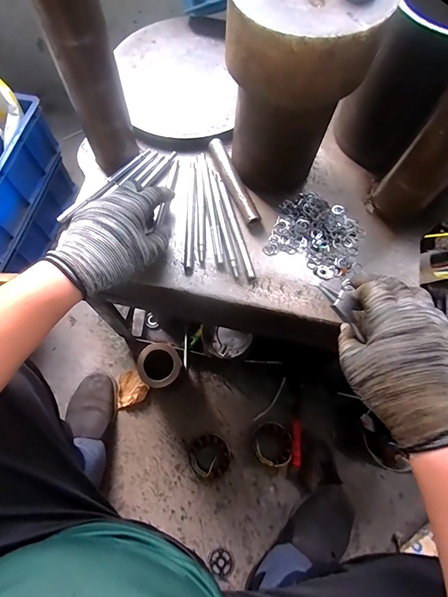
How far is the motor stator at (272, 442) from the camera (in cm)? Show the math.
Edge pixels: (272, 421), (272, 468)
Physical span ≈ 9.9 cm
Apparent span = 468 - 421 = 47 px
Focal length ≈ 350 px
Distance from the camera = focal length × physical span / apparent span = 350 × 9.9 / 47 = 73.7 cm
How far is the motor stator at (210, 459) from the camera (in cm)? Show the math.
Edge pixels: (210, 432), (210, 480)
Physical span ≈ 10.2 cm
Apparent span = 480 - 432 = 48 px
Distance from the camera = focal length × physical span / apparent span = 350 × 10.2 / 48 = 74.4 cm
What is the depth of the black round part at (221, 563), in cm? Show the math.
Edge pixels: (221, 546), (221, 580)
Physical span ≈ 6.6 cm
Apparent span = 580 - 546 = 34 px
Distance from the camera = focal length × physical span / apparent span = 350 × 6.6 / 34 = 67.9 cm
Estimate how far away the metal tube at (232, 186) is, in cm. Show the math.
Edge pixels: (211, 140), (255, 223)
Physical span ≈ 12.9 cm
Apparent span = √((255 - 211)² + (223 - 140)²) = 94 px
Distance from the camera = focal length × physical span / apparent span = 350 × 12.9 / 94 = 48.0 cm
